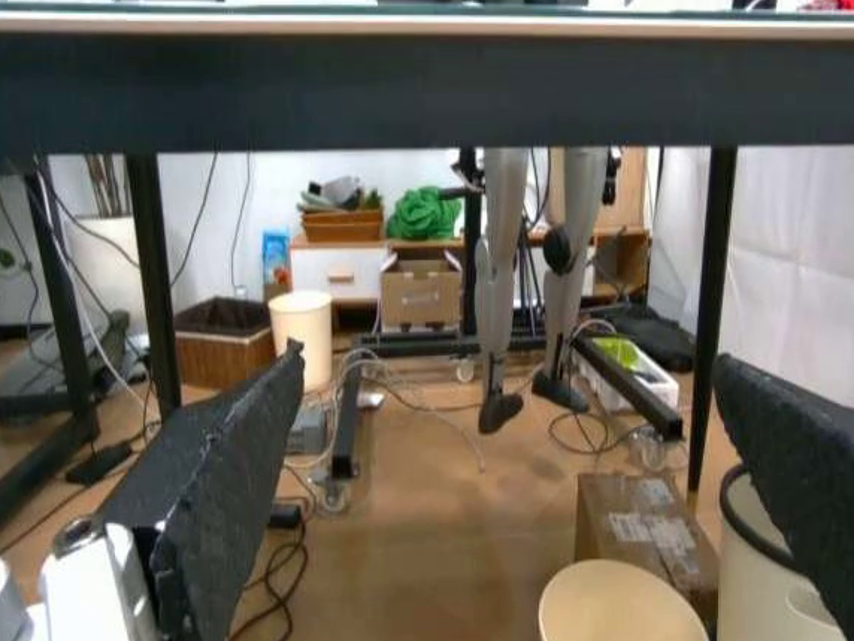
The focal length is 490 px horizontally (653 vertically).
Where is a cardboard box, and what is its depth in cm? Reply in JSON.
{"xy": [420, 287], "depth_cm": 215.0}
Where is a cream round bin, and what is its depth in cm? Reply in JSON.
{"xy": [615, 625], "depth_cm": 76.1}
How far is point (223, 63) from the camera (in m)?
0.222
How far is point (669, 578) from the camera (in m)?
0.802
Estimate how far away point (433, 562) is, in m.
1.169
